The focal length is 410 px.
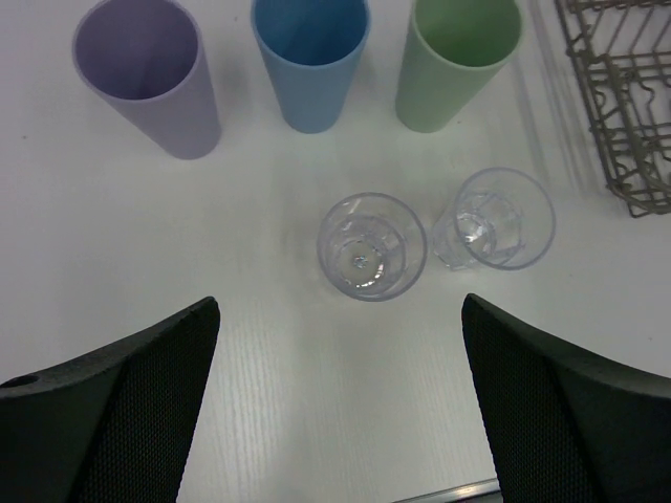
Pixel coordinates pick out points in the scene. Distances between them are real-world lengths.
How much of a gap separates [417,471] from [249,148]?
342 millimetres

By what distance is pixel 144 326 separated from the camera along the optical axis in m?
0.37

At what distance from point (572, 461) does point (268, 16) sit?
34.1 cm

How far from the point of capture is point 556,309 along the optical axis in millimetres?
400

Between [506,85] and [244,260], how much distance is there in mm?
333

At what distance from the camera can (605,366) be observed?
8.3cm

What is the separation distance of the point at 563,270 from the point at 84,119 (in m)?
0.50

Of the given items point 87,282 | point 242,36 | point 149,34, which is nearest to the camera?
point 149,34

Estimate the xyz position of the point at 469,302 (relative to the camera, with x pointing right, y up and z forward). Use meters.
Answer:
(0.044, -0.017, 0.142)

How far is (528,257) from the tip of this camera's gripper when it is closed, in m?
0.23

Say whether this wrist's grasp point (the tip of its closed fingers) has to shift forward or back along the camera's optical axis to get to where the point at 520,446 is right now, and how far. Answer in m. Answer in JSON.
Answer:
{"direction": "back", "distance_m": 0.050}

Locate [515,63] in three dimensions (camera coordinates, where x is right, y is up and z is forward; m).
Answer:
(0.191, 0.208, 0.446)

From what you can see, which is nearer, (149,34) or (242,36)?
(149,34)

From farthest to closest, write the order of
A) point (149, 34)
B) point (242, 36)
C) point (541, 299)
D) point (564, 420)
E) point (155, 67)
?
point (242, 36) → point (541, 299) → point (155, 67) → point (149, 34) → point (564, 420)

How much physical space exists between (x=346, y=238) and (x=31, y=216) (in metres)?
0.29

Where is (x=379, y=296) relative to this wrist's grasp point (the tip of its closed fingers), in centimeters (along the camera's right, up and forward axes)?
(3.4, -1.8, 20.4)

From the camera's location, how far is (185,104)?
0.984ft

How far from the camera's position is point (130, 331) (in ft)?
1.20

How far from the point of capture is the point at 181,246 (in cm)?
38.4

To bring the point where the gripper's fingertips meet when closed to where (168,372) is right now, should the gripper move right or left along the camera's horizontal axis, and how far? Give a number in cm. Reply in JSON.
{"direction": "left", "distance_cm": 4.3}

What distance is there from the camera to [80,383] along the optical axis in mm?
75

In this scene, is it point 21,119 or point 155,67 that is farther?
point 21,119

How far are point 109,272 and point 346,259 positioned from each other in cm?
21.9

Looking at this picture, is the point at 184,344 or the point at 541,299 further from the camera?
the point at 541,299

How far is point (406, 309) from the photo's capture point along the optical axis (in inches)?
15.33

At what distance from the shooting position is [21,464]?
0.06 meters

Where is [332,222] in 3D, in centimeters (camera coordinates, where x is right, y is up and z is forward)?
(-0.7, 2.6, 34.8)
